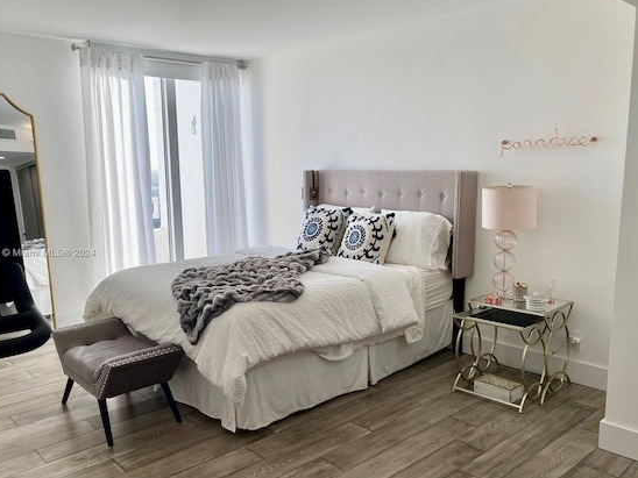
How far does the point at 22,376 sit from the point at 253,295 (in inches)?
78.5

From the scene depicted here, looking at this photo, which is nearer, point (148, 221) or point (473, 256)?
point (473, 256)

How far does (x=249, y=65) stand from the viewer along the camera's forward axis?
18.9 feet

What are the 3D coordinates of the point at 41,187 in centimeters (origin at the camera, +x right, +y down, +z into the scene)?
(-231, -42, 465)

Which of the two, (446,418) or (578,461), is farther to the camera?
(446,418)

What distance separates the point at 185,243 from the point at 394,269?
3100 mm

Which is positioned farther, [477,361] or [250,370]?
[477,361]

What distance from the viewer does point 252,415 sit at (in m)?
2.92

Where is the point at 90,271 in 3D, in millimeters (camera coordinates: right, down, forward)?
(-2031, 291, 4955)

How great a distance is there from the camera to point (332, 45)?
4.89 metres

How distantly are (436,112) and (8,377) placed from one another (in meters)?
3.55

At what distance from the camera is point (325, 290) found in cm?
323

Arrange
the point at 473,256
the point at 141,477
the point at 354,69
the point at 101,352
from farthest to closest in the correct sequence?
the point at 354,69 > the point at 473,256 > the point at 101,352 > the point at 141,477

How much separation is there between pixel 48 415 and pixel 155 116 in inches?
127

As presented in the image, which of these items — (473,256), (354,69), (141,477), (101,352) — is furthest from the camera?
(354,69)

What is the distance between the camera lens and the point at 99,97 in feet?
15.8

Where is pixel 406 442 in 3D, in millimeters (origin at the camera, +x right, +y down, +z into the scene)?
(447, 1036, 2814)

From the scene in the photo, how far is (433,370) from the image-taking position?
12.4 feet

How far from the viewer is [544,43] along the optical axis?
11.6 feet

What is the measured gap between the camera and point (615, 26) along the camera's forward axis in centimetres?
320

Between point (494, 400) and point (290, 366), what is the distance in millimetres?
1230

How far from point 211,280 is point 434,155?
1.97 metres

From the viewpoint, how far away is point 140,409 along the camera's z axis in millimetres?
3248
